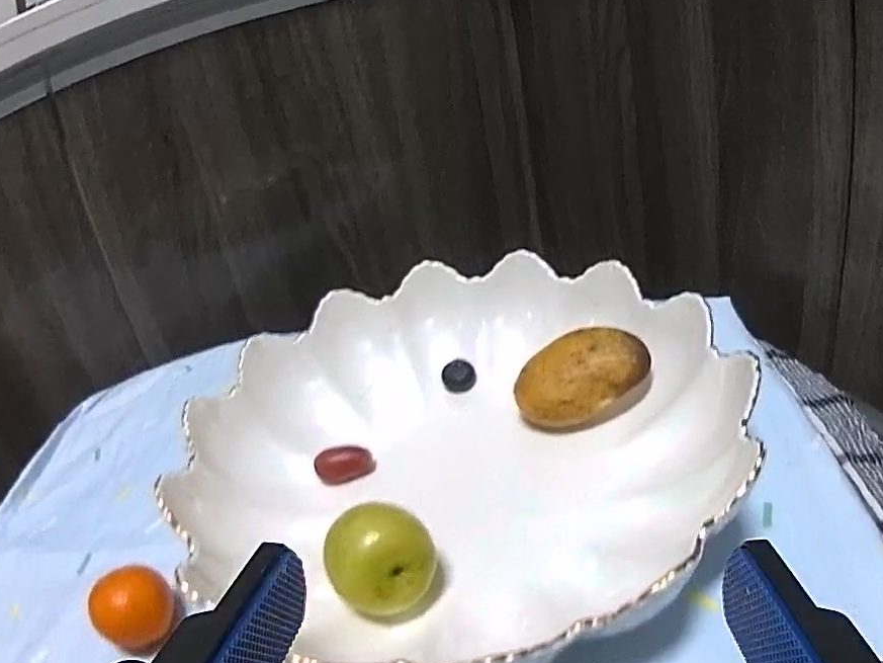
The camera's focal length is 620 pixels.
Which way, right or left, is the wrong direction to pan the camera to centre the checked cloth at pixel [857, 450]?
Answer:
Left
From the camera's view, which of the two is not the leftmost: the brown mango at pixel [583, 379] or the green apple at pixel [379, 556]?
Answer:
The brown mango
